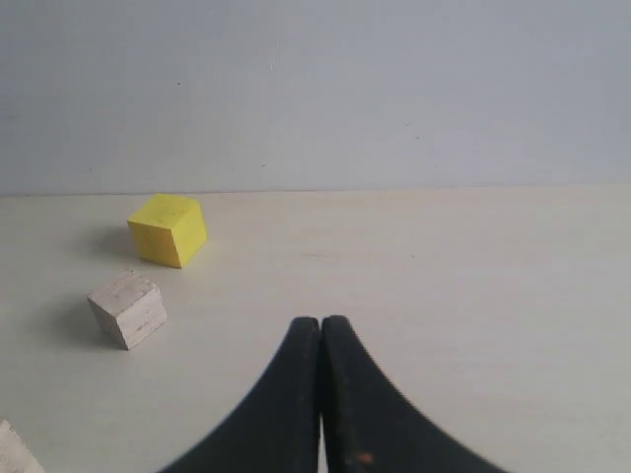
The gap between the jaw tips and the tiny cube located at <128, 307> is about 39.4 centimeters.
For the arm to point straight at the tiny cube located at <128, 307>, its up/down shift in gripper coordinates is 17.1 centimeters down.
